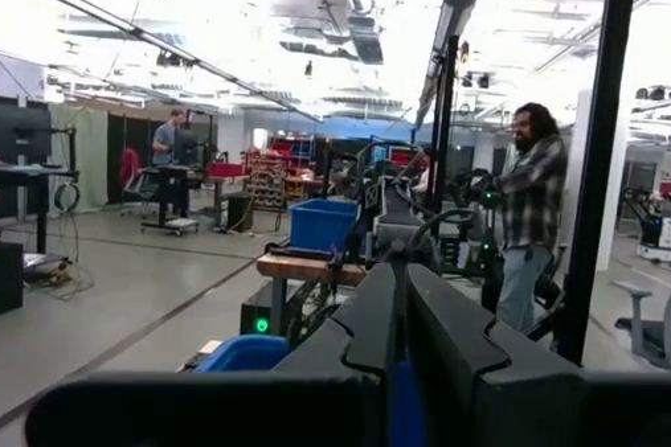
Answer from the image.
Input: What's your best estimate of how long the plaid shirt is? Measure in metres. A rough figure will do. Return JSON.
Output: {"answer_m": 0.5}
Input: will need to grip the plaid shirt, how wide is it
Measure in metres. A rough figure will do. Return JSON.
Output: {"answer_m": 0.3}
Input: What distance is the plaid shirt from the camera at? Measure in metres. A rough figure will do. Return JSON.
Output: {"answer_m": 2.2}
